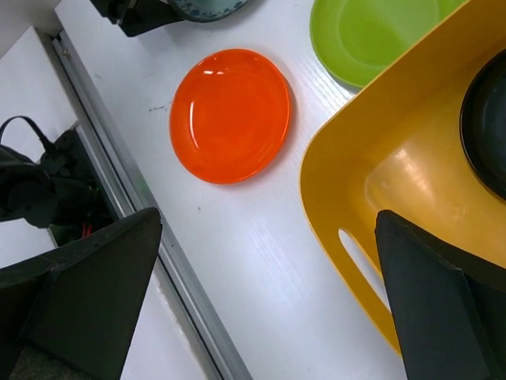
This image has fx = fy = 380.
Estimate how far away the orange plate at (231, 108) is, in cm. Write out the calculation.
Physical size ≈ 15.0 cm
Opposite edges: (230, 50), (230, 183)
Size in the image = 183 − 50 = 133 px
Distance from the camera = focal length × physical size / size in the image = 380 × 15.0 / 133 = 42.9 cm
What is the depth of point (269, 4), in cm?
42.5
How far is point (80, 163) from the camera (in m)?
0.495
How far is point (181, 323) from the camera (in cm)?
41.6
